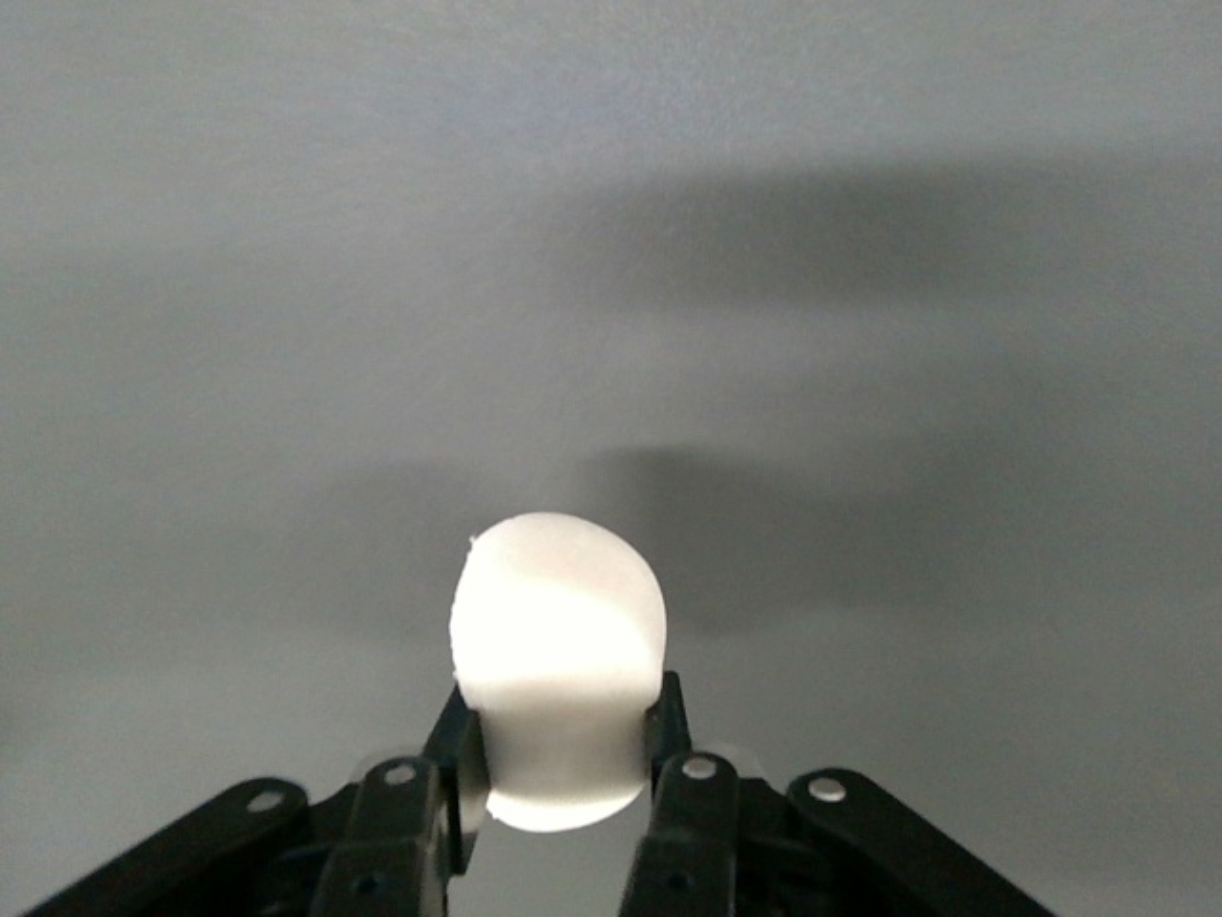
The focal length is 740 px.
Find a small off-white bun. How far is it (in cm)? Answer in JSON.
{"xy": [558, 621], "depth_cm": 13.8}
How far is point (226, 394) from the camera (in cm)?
22.1
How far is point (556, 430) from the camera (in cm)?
21.8
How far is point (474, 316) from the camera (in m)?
0.205
